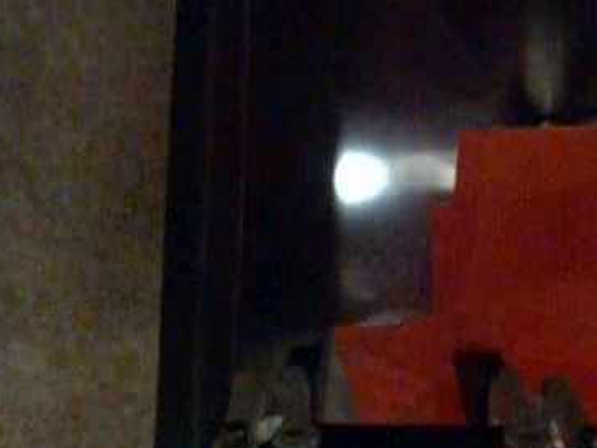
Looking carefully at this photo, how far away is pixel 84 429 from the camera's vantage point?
1.295ft

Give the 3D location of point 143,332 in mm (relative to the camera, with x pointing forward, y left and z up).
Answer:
(437, 117, -62)

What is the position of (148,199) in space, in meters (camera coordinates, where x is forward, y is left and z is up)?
(0.447, 0.118, 0.016)

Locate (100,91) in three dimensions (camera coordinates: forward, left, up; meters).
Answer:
(0.413, 0.144, 0.075)

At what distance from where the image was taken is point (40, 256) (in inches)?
14.64

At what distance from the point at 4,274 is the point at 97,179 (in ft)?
0.262

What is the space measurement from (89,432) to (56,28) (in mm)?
211

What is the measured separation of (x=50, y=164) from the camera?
0.381m

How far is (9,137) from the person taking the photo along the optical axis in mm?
361

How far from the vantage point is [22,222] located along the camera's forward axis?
364mm

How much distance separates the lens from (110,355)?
412 millimetres

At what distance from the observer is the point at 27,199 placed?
367mm

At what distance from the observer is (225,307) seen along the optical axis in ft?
1.270

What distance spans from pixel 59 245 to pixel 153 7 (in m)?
0.164

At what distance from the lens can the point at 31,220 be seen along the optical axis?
36.9cm

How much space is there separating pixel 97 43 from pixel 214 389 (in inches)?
8.21
